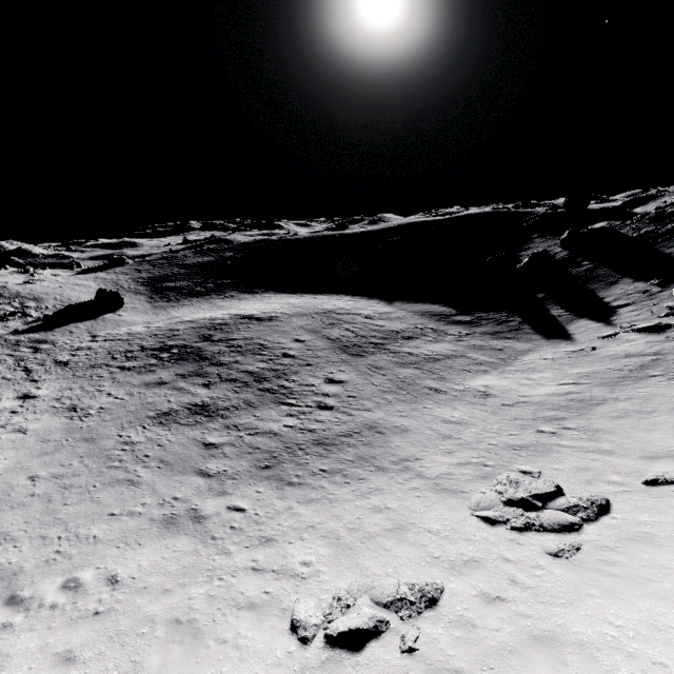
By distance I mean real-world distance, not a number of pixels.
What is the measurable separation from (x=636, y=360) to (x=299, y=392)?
743 inches

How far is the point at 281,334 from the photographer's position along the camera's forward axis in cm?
3012

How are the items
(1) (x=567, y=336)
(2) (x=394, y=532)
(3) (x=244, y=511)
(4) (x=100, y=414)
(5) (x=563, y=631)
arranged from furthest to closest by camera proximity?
(1) (x=567, y=336) > (4) (x=100, y=414) > (3) (x=244, y=511) > (2) (x=394, y=532) > (5) (x=563, y=631)

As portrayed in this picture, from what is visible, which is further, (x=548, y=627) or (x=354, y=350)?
(x=354, y=350)

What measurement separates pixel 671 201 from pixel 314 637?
173 feet

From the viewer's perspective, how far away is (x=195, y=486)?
13336 mm

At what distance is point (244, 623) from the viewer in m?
7.59

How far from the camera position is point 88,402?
20.5 m

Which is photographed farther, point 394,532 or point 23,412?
point 23,412

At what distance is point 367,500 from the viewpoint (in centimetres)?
1177

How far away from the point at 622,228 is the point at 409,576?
45103 mm

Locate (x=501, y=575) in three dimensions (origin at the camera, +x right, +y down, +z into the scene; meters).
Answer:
(3.94, 5.70, 8.05)

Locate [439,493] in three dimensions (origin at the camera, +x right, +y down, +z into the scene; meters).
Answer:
(3.52, 5.37, 11.56)

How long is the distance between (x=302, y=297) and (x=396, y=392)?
92.2ft

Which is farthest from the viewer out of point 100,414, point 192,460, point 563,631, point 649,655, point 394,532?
point 100,414

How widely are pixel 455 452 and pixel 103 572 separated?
12.6m

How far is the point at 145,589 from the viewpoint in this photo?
886 cm

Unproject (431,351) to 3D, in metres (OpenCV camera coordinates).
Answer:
(7.22, 1.09, 25.83)

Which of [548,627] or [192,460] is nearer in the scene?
[548,627]

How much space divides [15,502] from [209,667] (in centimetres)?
1116

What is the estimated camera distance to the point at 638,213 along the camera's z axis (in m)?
39.0

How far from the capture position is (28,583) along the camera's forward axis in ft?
30.3

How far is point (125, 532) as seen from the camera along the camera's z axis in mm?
11070
